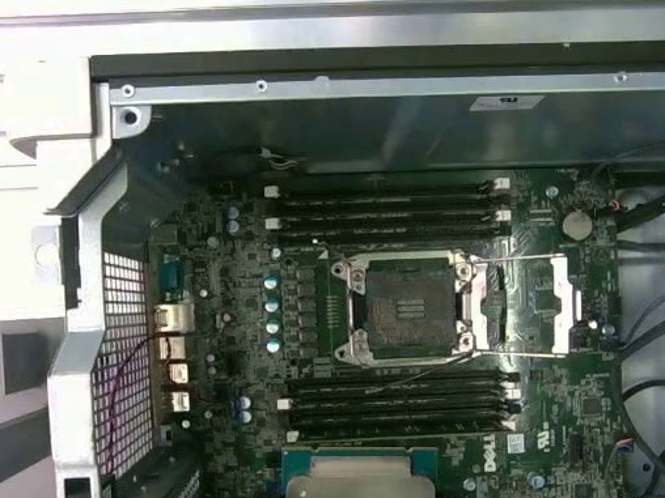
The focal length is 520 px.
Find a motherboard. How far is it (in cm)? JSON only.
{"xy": [415, 313], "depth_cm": 34.6}
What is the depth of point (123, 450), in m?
0.263
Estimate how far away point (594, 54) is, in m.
0.197
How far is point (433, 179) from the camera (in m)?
0.348
